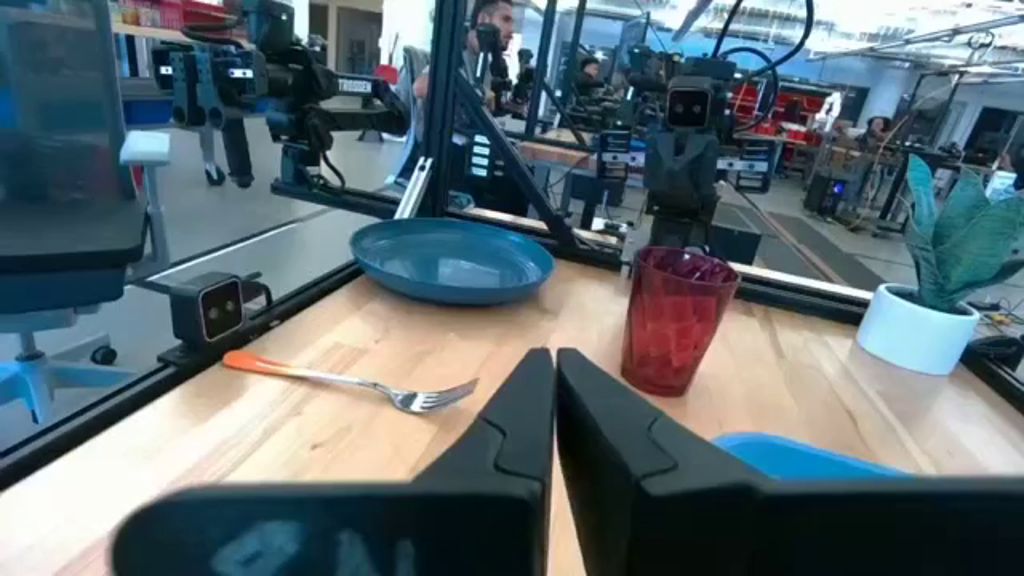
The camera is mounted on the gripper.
For a 1.8 inches opening, is the cup narrow enough?
A: Yes
B: No
B
Length of the cup (longest side)?
A: 7.7 inches
B: 3.5 inches
C: 5.2 inches
D: 2.4 inches
C
Which has the larger distance to the camera, the plate or the cup?
A: the cup
B: the plate
B
